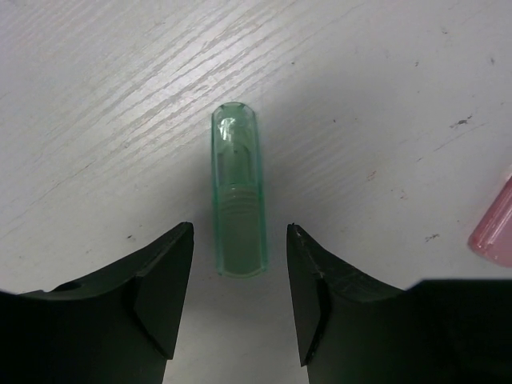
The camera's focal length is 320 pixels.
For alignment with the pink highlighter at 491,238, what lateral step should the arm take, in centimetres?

For the fingers to line up with the pink highlighter at 491,238, the hand should shift 13.3 cm to the right.

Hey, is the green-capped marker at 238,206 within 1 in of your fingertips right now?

Yes

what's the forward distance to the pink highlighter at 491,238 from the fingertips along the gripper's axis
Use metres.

The approach-axis offset between the TCP and the pink highlighter at 491,238 is 0.006 m.

